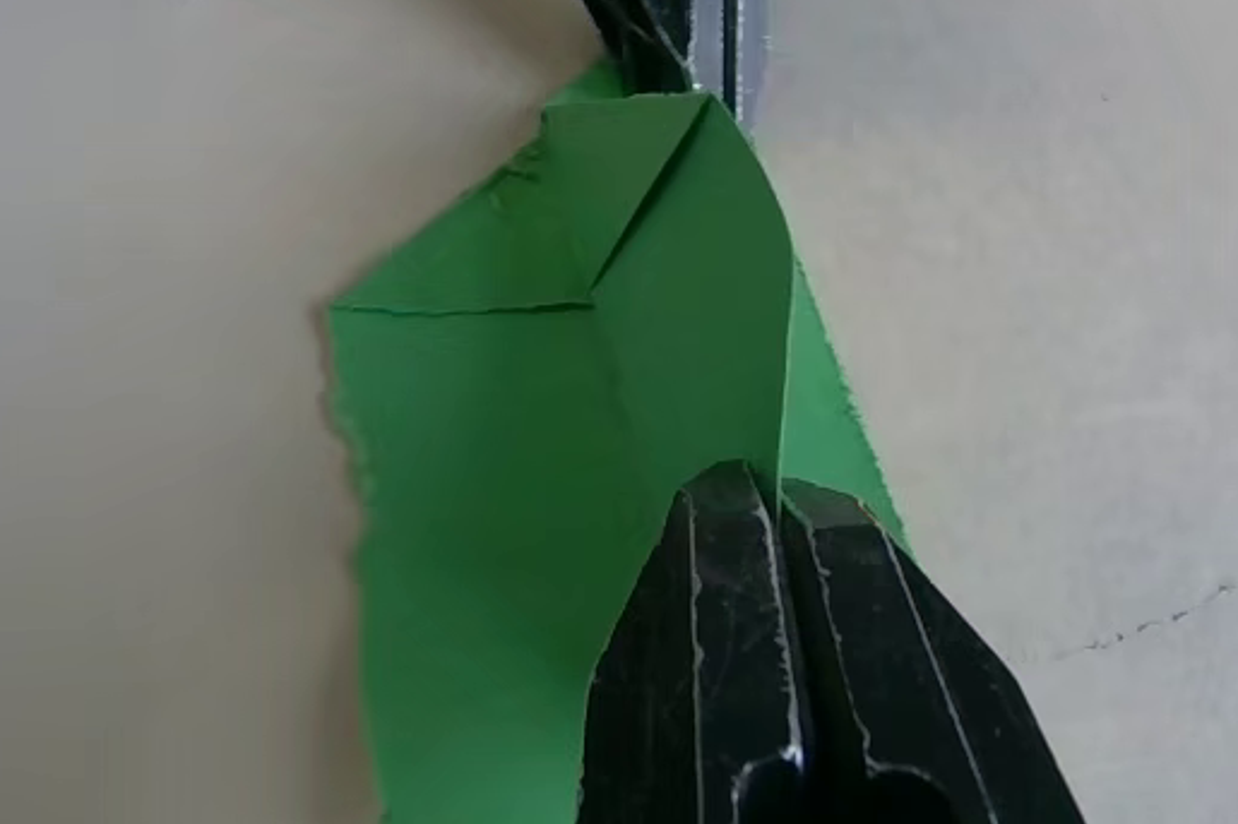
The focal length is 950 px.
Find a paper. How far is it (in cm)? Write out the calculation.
Position in the image: (594, 332)
Endpoints: (366, 508), (864, 439)
Size in the image = √((864 − 366)² + (508 − 439)²) = 503 px
True size ≈ 6.7 cm
Depth = focal length × true size / size in the image = 950 × 6.7 / 503 = 12.7 cm
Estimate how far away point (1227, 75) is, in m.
0.20
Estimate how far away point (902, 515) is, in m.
0.13
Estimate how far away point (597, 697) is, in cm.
6.6
